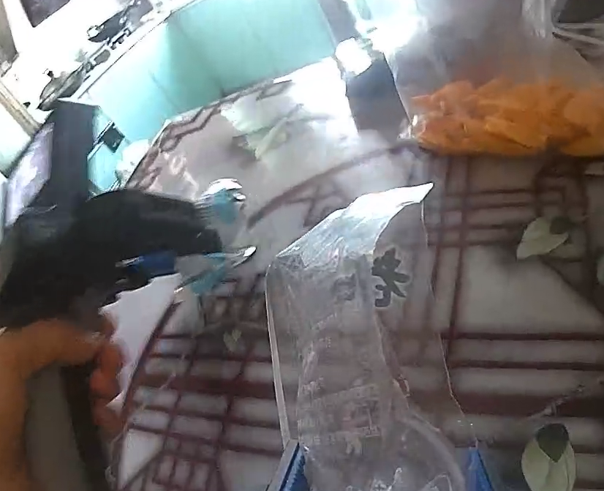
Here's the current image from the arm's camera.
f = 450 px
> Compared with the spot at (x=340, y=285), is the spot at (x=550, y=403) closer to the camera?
no
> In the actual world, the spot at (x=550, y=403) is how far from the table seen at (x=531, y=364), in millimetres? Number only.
24
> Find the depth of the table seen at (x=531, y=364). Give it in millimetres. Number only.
201
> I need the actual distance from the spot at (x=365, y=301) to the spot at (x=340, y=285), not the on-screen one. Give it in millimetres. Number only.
10
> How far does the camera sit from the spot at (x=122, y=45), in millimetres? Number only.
2234
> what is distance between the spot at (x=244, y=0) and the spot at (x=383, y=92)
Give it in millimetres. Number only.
2359
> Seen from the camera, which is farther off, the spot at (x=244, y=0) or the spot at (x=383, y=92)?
spot at (x=244, y=0)
